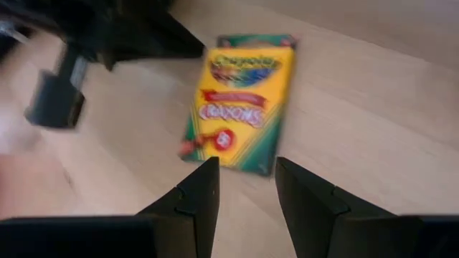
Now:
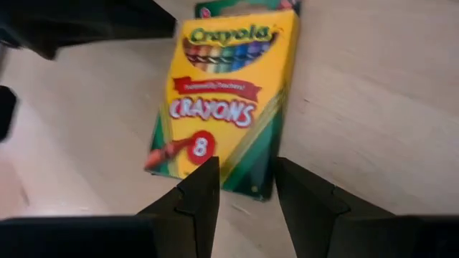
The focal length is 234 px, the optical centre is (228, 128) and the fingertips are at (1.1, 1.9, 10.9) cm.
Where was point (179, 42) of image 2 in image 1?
[206, 63]
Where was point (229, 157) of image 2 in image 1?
[244, 146]
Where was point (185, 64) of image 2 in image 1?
[211, 80]
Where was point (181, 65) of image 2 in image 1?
[208, 80]
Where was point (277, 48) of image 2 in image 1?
[279, 73]
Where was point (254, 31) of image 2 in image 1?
[262, 60]
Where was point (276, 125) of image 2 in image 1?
[277, 125]
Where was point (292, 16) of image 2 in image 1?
[290, 51]
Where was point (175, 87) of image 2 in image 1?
[202, 96]
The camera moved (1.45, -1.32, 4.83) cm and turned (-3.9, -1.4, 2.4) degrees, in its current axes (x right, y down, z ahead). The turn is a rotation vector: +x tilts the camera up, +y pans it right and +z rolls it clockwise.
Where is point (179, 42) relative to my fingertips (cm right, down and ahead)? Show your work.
Same point in image 1: (206, 63)
Lens distortion: small
With the camera's turn undone = (206, 63) rotated by (3.9, 1.4, -2.4) degrees = (208, 47)
Shift in x = 208 - 179 = 29 px
Pixels from centre = 208 - 228 = -20 px
Depth = (focal length * move right - pixels from centre * move ahead) / shift = (234 * 1.45 - (-20) * 4.83) / 29 = (339.3 - (-96.6)) / 29 = 435.9 / 29 = 15.0 cm
Right of the camera = (x - centre x) * depth / focal length = (179 - 228) * 15.0 / 234 = -3.1 cm
Down from the camera = (y - centre y) * depth / focal length = (42 - 128) * 15.0 / 234 = -5.5 cm
Offset = (right, down, depth) - fingertips = (-3.1, -5.5, 15.0) - (1.1, 1.9, 10.9) = (-4.2, -7.4, 4.1) cm
Between the fingers? no
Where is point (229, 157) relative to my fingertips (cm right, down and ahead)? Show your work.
Same point in image 1: (244, 146)
Lens distortion: small
With the camera's turn undone = (244, 146) rotated by (3.9, 1.4, -2.4) degrees = (250, 129)
Shift in y = 129 - 157 = -28 px
Pixels from centre = 129 - 128 = 1 px
Depth = (focal length * move down - pixels from centre * move ahead) / shift = (234 * (-1.32) - 1 * 4.83) / (-28) = (-308.88 - 4.83) / (-28) = -313.71 / (-28) = 11.2 cm
Right of the camera = (x - centre x) * depth / focal length = (229 - 228) * 11.2 / 234 = 0.0 cm
Down from the camera = (y - centre y) * depth / focal length = (157 - 128) * 11.2 / 234 = 1.4 cm
Offset = (right, down, depth) - fingertips = (0.0, 1.4, 11.2) - (1.1, 1.9, 10.9) = (-1.1, -0.5, 0.3) cm
Between the fingers? yes
